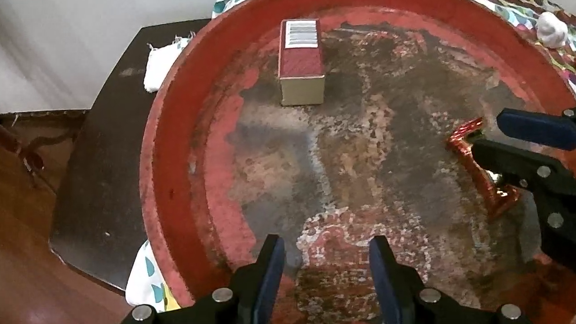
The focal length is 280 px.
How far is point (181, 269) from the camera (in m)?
0.107
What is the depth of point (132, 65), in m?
0.409
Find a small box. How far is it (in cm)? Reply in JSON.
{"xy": [301, 72], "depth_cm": 16.3}
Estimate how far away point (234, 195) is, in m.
0.158
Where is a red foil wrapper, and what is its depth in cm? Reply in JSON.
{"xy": [502, 197], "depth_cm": 14.8}
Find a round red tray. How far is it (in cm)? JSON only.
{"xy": [234, 166], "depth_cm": 16.6}
